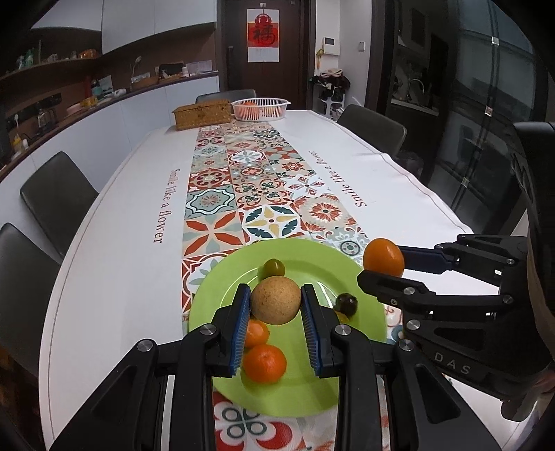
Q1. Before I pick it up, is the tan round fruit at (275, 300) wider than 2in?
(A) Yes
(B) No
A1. B

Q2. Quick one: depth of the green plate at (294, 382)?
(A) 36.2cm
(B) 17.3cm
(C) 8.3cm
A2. B

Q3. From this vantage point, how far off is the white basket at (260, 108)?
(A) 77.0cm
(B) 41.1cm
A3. A

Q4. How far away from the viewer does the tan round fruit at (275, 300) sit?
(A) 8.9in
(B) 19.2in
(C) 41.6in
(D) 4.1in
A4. D

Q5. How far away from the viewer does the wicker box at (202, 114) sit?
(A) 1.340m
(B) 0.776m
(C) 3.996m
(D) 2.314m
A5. B

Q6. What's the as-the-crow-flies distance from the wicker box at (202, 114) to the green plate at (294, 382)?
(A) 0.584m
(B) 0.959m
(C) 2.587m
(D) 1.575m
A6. B

